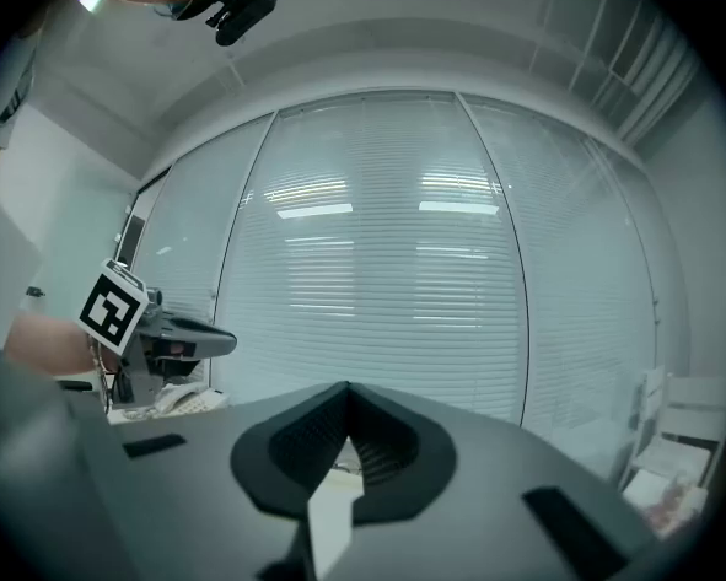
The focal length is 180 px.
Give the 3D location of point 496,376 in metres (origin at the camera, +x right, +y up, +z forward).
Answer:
(0.397, -0.253, 0.452)

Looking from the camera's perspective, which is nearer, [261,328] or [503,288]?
[503,288]

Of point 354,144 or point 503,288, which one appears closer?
point 503,288

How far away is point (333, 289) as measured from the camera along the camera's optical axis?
57.3 centimetres

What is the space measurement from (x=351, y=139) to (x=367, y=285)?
67.8 cm

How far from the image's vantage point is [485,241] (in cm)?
52.8

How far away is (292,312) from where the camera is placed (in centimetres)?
57.7

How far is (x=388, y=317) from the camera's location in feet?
1.748

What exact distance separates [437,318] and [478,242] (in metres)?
0.281

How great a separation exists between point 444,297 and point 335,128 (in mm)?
916

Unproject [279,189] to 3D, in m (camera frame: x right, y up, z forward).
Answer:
(-0.350, 0.426, 0.689)

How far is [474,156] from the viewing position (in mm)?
594

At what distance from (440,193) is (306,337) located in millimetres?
661

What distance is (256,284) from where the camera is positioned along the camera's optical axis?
616 mm

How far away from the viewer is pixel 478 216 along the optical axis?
1.793 ft

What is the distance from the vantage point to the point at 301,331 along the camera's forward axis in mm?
561

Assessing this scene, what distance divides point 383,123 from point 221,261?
3.109 ft

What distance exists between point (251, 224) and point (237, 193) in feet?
0.751

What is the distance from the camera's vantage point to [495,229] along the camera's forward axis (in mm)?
529

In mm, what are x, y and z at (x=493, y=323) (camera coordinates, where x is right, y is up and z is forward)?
(388, -98, 484)

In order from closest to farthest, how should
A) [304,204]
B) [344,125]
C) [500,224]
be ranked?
[500,224]
[304,204]
[344,125]

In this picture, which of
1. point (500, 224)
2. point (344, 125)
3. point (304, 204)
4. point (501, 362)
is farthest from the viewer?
point (344, 125)

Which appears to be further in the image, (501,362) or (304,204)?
(304,204)
